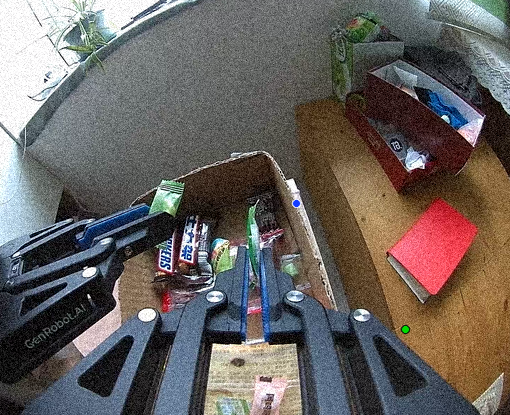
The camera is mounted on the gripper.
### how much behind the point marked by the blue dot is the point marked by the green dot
around 155 mm

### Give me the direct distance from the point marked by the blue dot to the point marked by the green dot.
around 413 mm

